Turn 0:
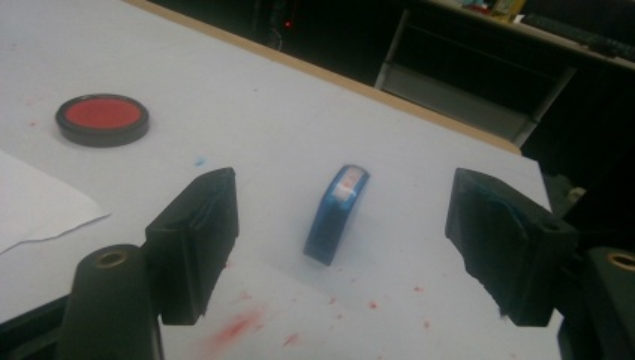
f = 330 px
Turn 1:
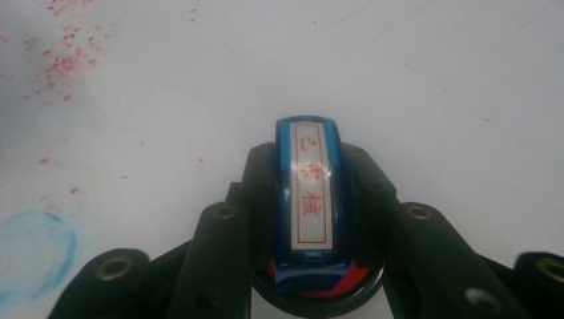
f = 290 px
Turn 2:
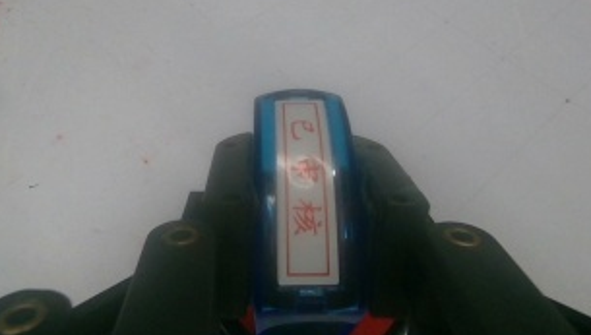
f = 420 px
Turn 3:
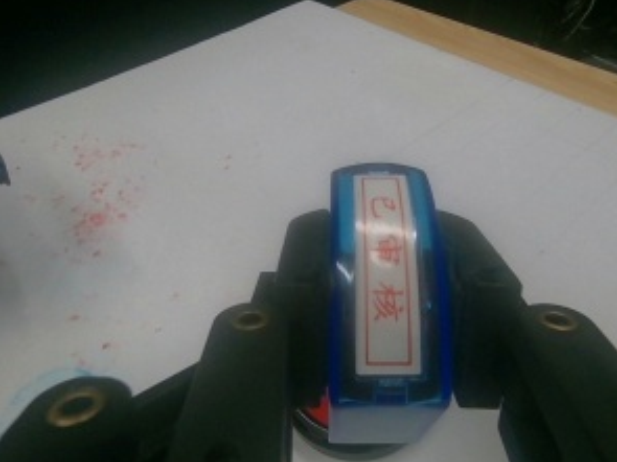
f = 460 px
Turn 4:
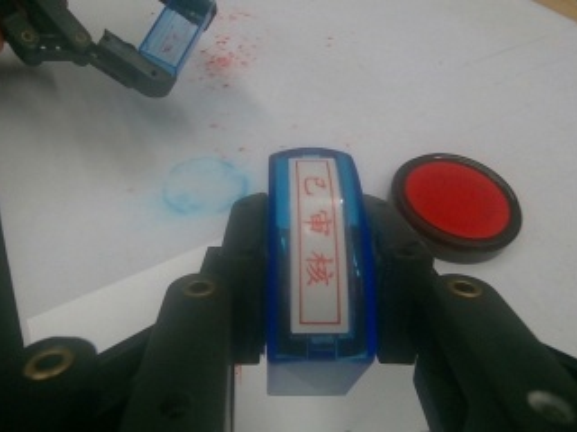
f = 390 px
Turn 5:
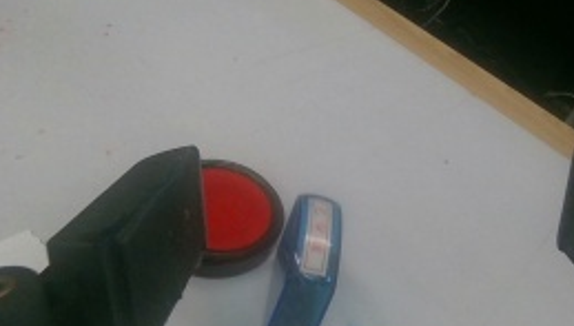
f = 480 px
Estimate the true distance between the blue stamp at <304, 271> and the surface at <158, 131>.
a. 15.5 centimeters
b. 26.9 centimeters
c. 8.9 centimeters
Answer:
a
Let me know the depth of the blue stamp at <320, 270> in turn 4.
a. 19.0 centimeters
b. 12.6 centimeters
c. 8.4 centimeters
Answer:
c
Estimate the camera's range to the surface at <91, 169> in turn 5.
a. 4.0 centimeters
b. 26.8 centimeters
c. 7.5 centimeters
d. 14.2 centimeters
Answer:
b
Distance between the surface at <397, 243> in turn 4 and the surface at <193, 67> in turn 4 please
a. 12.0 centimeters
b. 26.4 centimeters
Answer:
b
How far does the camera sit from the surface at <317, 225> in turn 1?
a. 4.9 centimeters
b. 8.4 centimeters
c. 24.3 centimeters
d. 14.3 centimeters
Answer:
b
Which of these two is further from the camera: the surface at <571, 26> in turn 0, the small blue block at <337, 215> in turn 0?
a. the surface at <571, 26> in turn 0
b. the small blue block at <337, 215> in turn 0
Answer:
a
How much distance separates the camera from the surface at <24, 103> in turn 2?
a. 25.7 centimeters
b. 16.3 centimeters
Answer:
b
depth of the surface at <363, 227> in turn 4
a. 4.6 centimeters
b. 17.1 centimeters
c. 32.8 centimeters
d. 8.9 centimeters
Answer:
d
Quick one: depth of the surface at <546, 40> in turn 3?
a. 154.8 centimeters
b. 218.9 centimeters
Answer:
a
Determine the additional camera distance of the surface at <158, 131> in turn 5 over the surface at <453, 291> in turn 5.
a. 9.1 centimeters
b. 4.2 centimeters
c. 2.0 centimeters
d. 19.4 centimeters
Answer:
b
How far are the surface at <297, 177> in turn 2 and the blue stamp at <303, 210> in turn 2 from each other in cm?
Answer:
0.7 centimeters
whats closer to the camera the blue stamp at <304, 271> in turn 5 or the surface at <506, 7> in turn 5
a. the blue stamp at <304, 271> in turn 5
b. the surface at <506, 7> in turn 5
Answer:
a
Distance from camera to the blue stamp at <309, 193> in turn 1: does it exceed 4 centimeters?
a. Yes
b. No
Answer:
a
